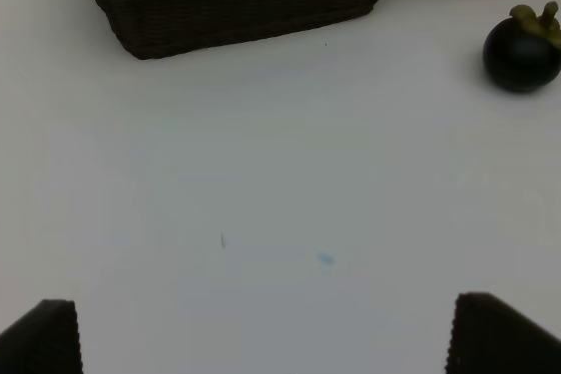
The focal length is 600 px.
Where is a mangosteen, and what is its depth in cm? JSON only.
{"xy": [521, 50], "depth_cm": 46.9}
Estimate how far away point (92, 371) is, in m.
0.363
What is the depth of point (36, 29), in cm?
54.1
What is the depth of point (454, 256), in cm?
41.2
